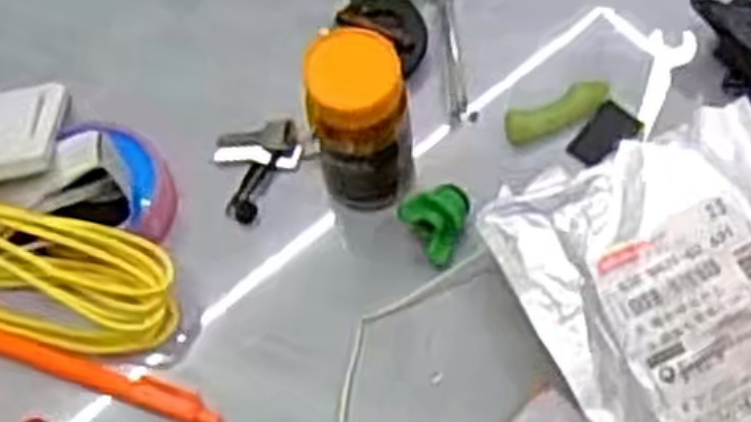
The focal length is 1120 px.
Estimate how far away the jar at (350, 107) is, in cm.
50.0
